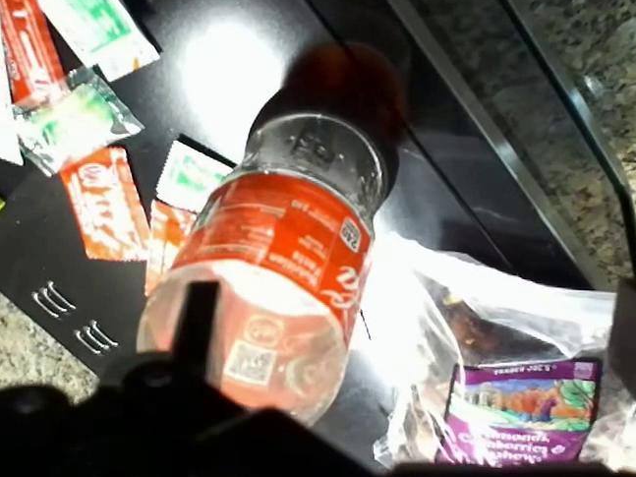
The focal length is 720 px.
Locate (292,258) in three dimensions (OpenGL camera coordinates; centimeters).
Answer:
(-0.8, -0.6, -23.4)

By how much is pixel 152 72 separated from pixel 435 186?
0.154 meters

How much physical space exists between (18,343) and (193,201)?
269 millimetres

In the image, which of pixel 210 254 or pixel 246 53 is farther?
pixel 246 53

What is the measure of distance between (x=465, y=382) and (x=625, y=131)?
0.379 metres

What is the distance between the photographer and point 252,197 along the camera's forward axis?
25.5 cm

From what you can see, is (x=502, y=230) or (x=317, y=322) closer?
(x=317, y=322)

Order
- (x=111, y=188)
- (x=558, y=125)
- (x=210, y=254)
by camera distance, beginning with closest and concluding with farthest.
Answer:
(x=210, y=254) → (x=111, y=188) → (x=558, y=125)

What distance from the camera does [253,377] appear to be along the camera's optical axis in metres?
0.230

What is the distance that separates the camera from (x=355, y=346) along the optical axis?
448 millimetres

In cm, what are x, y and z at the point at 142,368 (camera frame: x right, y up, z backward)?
(-2.8, -2.1, -11.4)

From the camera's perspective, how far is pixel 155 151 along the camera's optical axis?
0.391 metres

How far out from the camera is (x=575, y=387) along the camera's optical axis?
0.367 meters

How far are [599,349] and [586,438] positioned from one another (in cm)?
5.5

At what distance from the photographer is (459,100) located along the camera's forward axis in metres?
0.338

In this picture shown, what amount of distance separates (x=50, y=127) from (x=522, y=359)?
0.277 metres

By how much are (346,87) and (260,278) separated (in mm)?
144

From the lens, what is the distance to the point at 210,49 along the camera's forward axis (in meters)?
0.346

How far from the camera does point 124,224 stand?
42.6 cm

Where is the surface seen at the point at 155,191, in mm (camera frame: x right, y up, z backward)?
(-93, 27, -409)

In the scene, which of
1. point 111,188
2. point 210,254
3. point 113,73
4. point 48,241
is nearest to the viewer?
point 210,254

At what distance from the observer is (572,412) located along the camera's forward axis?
14.66 inches

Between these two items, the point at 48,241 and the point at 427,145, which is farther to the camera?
the point at 48,241
